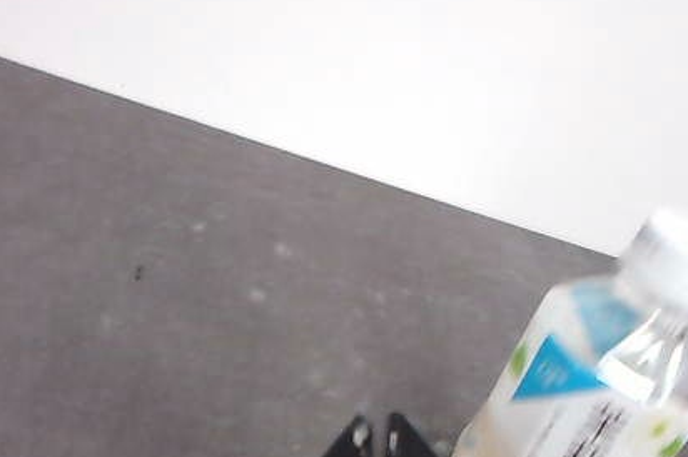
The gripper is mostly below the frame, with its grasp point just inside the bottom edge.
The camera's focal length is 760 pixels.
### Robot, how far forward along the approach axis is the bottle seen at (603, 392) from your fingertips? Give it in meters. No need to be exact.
Approx. 0.09 m.

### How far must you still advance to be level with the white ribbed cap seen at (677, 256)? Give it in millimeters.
That'd be 107 mm.

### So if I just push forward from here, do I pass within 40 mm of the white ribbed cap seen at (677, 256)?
no

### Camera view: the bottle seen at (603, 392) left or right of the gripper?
Right, judging by the image.

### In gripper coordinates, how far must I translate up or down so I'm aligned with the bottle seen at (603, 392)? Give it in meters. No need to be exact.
Move the gripper 0.05 m down.

